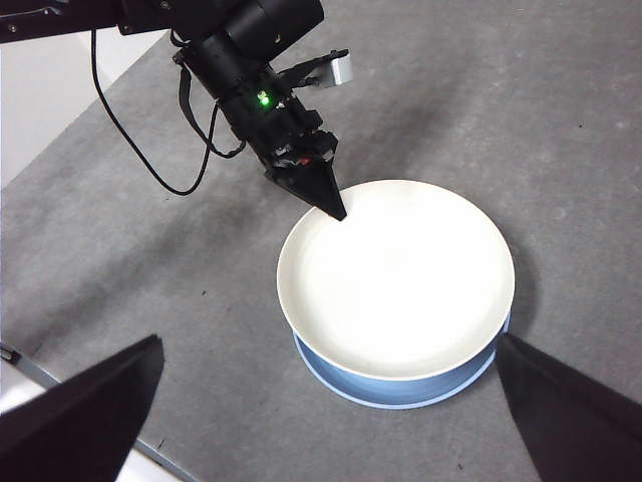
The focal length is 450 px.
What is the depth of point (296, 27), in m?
0.35
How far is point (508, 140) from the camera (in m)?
0.52
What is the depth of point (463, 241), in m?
0.41
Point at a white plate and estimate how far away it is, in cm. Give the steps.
Pixel: (397, 290)
Edges: (277, 279), (514, 279)
Apparent size = 514 − 277 = 237 px
Real size ≈ 20.1 cm
Distance from the camera = focal length × real size / apparent size = 450 × 20.1 / 237 = 38.2 cm
